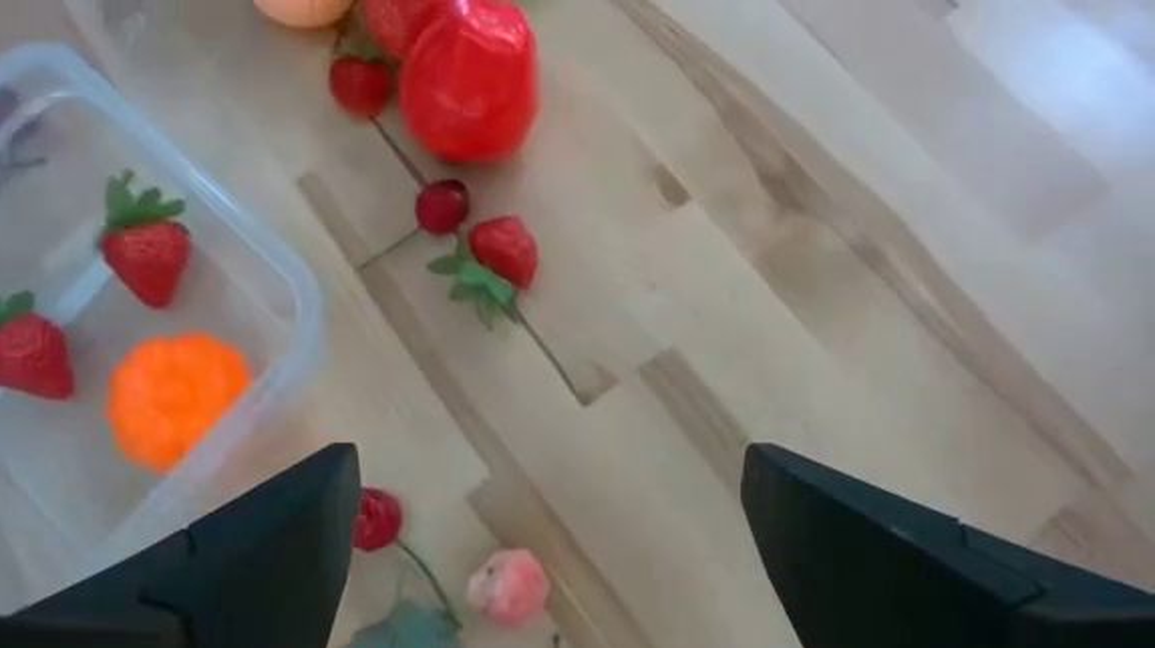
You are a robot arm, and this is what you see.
would the pink berry at pixel (445, 198) be more than 1 cm across
yes

Please report the distance between the lens and the pink berry at pixel (445, 198). Answer in cm.
26.1

How far away does the small strawberry at pixel (361, 79) sit from the point where this was shot, in cm?
27.7

